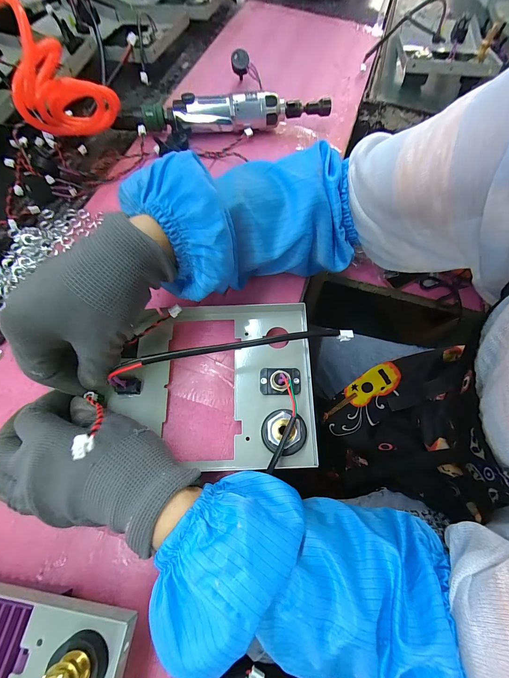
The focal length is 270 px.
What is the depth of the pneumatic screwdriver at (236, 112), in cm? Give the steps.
Edges: (142, 115), (331, 108)
Actual size across the line of sight ≈ 26.0 cm
Size in pixels = √((331 - 142)² + (115 - 108)²) = 189 px
Depth = focal length · actual size / size in pixels = 270 · 26.0 / 189 = 37.1 cm
